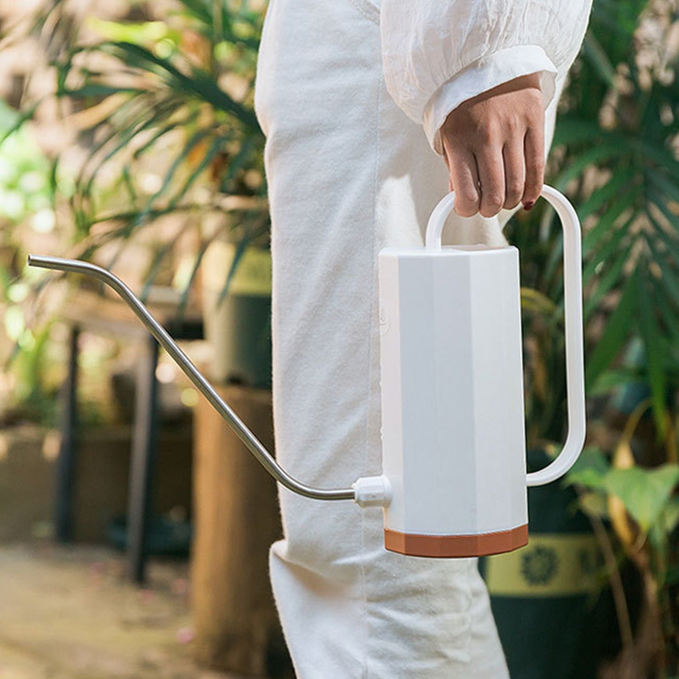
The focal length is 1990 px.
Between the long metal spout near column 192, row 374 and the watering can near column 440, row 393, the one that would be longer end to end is the watering can.
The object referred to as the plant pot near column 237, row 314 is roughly 0.20 m long.
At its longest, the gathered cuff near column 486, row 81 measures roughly 0.10 m.
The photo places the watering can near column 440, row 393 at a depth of 1.41 m.
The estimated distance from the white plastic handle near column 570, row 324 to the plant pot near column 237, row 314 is 1.29 m.
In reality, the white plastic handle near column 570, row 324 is 0.13 m wide.
